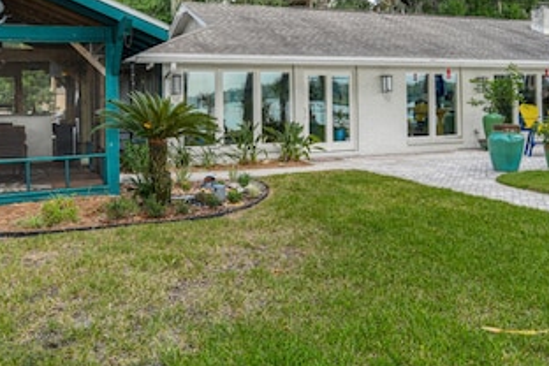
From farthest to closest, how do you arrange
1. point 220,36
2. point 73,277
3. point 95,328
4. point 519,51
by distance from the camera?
point 519,51
point 220,36
point 73,277
point 95,328

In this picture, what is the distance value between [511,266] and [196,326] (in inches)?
107

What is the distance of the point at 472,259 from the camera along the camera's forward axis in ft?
16.0

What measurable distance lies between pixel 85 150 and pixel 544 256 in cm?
815

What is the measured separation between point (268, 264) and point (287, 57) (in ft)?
24.4

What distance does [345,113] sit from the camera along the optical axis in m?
12.7

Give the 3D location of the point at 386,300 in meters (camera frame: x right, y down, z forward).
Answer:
(0.78, 0.80, 3.98)

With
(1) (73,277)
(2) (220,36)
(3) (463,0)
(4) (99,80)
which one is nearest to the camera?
(1) (73,277)

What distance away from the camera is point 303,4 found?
23748 mm

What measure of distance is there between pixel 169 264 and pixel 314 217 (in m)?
2.16

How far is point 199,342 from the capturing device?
3374 mm

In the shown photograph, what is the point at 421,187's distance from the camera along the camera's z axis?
8.32 m

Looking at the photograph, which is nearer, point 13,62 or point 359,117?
point 13,62

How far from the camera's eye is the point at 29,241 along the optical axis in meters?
5.36

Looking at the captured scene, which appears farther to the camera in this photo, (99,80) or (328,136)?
(328,136)

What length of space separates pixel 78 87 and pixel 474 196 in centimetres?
791

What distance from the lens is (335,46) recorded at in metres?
12.7

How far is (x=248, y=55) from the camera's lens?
11005 mm

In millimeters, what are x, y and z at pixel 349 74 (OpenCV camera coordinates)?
(1740, -2556, 12599)

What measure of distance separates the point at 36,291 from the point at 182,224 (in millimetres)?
2128

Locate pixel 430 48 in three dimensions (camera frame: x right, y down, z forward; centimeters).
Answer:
(396, -345, 1368)

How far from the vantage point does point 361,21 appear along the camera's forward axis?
50.9 ft
